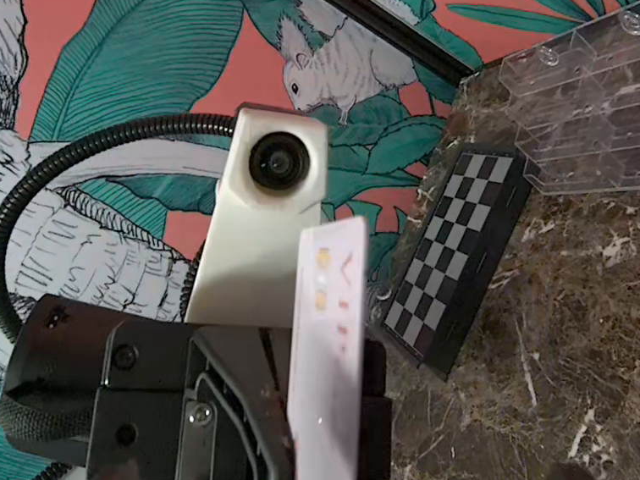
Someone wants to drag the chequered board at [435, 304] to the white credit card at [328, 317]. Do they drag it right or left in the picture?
left
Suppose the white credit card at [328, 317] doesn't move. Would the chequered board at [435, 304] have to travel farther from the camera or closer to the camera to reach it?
closer
